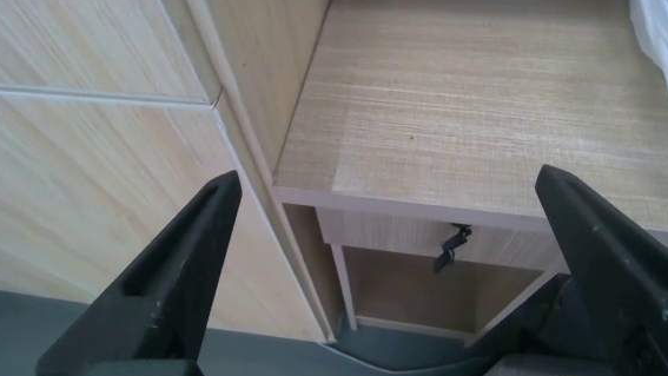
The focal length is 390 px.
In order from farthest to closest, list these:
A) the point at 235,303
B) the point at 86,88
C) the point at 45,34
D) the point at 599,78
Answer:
1. the point at 235,303
2. the point at 599,78
3. the point at 86,88
4. the point at 45,34

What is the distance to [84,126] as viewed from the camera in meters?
0.256

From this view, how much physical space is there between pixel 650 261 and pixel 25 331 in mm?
1235

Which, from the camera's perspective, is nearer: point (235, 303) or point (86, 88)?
point (86, 88)

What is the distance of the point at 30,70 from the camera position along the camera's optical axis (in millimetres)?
218

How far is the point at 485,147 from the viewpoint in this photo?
0.317 metres

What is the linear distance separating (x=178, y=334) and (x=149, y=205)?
285 millimetres

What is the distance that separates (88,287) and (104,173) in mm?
418

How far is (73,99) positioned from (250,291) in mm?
352

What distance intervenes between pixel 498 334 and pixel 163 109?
0.847m

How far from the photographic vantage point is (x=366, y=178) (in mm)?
310

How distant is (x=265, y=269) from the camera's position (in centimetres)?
43.7

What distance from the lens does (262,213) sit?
32.2 cm

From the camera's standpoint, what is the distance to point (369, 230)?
0.375 metres

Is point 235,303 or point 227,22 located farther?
point 235,303

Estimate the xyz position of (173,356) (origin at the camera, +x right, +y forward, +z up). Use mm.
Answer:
(-34, 82, -36)

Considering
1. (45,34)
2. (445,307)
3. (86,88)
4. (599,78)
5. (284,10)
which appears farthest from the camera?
(445,307)

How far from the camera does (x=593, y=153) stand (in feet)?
1.007

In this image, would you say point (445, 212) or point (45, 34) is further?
point (445, 212)

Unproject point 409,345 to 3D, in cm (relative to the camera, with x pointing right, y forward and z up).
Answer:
(16.6, 83.1, -34.9)

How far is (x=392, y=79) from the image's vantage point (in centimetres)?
36.7

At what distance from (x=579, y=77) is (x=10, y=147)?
18.86 inches

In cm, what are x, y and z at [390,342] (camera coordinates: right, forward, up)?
(12.6, 83.9, -34.3)
